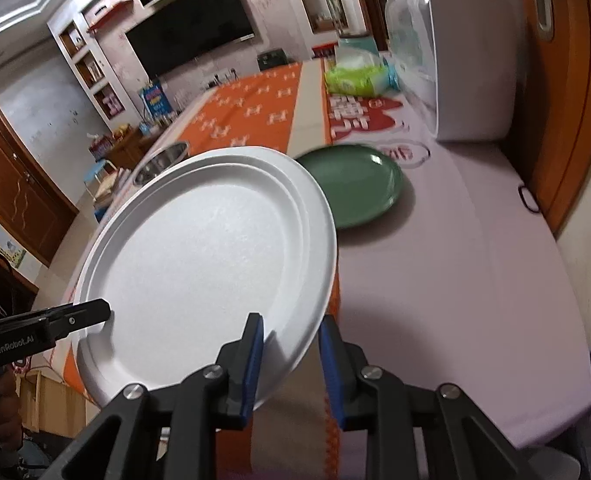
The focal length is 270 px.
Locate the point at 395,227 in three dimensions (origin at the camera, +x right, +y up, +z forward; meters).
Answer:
(0.116, 0.015, 0.294)

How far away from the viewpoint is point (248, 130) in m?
0.563

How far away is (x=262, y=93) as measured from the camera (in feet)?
2.372

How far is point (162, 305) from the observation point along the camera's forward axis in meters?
0.170

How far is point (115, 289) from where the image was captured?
0.192 metres

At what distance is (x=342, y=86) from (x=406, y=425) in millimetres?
642

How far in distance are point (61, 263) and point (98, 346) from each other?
121.24 inches

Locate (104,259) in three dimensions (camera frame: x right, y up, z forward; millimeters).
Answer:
(-181, -17, 205)

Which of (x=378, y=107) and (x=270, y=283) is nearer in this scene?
(x=270, y=283)

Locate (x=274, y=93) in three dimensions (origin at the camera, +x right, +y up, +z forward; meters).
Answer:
(-0.058, 0.434, 0.695)

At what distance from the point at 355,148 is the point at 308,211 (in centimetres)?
27.6

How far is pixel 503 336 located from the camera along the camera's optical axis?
18.1 centimetres

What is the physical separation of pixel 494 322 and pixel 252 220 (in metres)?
0.239

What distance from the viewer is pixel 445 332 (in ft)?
0.672

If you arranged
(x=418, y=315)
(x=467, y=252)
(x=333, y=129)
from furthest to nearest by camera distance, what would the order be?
(x=333, y=129), (x=467, y=252), (x=418, y=315)

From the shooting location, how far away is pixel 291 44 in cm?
175.8

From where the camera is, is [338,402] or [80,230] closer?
[338,402]

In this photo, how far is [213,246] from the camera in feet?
0.594

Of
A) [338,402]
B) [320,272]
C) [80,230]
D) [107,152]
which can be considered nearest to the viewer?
[338,402]

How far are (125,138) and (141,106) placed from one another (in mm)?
406

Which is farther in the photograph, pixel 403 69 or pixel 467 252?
pixel 403 69

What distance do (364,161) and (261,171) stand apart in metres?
0.224

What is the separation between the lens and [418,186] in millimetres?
324
